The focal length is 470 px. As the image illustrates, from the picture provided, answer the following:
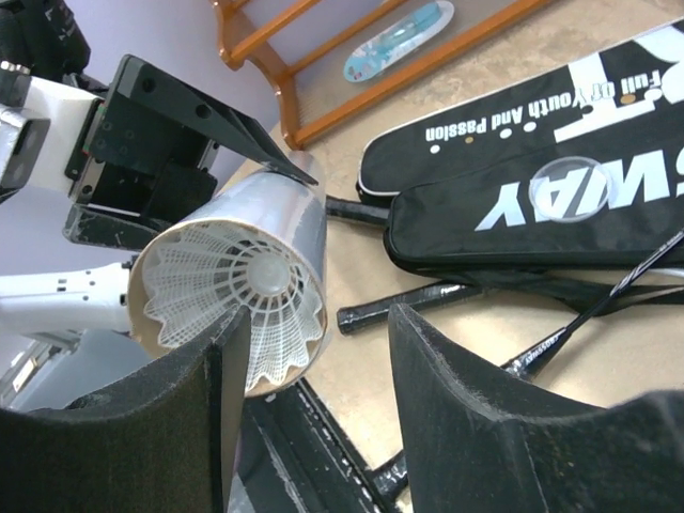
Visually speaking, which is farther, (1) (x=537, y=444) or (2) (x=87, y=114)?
(2) (x=87, y=114)

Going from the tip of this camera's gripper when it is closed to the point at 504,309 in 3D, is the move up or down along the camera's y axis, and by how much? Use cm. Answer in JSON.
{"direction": "down", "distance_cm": 3.0}

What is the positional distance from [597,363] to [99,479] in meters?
0.39

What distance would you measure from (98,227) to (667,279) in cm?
40.0

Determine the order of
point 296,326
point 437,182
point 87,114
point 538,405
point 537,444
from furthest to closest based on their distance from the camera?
point 437,182, point 87,114, point 296,326, point 538,405, point 537,444

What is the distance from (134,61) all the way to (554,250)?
346 mm

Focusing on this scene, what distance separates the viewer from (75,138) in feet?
0.83

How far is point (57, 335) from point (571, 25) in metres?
0.87

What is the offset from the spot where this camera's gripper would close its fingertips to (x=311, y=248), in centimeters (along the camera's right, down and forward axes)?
(-0.4, -2.1, 1.8)

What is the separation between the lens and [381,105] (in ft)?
2.11

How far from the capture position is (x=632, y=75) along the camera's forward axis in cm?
44.8

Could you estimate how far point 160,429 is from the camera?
0.06 m

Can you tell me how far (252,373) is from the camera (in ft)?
0.55

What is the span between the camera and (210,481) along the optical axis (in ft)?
0.30

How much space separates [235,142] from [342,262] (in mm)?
296

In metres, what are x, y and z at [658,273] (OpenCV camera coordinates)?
(0.241, 0.013, 0.359)

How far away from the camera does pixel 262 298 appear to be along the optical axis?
20.4cm

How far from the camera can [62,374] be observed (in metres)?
0.77

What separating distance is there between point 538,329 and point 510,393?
35.6cm

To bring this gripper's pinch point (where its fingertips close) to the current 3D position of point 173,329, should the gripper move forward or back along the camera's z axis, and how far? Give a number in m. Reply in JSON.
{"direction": "forward", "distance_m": 0.022}

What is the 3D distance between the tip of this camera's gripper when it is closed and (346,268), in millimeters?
398

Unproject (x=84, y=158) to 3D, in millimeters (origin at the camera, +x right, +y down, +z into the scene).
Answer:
(-149, -57, 262)

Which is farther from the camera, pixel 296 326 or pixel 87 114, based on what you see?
pixel 87 114

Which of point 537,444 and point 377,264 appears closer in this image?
point 537,444

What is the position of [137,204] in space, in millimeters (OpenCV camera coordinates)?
(-133, -34, 295)

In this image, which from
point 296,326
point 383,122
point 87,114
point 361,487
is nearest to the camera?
point 296,326

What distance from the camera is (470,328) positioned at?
434 millimetres
